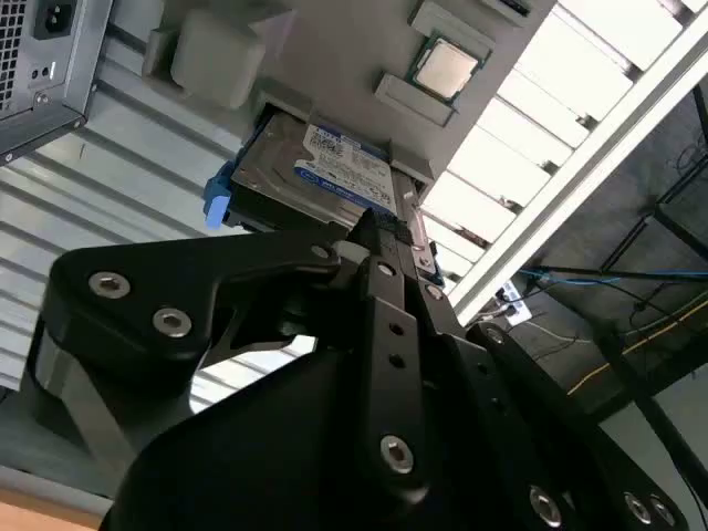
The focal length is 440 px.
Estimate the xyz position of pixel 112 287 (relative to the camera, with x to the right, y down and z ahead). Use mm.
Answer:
(-40, 4, 73)

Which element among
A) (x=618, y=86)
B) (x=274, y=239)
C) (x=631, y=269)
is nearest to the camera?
(x=274, y=239)

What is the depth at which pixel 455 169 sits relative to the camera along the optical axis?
0.339 metres

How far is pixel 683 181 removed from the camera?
1.132 meters

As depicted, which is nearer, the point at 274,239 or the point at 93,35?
the point at 274,239

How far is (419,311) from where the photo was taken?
115 millimetres

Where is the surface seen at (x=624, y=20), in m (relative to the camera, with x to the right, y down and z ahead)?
(0.177, -0.158, 0.281)

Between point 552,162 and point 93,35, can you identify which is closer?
point 93,35

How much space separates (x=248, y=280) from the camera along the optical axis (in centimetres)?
9.3

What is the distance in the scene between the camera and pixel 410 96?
294 millimetres

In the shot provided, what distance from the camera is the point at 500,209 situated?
358mm

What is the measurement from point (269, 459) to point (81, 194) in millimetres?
374

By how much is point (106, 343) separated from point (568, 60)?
1.083 feet

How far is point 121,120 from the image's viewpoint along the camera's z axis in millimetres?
325

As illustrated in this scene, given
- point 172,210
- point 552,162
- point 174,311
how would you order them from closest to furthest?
point 174,311 → point 552,162 → point 172,210

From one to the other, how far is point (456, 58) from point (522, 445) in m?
0.263

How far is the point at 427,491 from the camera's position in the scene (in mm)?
63

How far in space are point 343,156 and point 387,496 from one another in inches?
8.98

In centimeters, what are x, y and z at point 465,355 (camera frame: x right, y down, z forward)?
(2.4, 2.0, 9.5)

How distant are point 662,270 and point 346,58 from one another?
56.70 inches

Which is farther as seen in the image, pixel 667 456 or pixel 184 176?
pixel 667 456

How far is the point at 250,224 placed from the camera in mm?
193
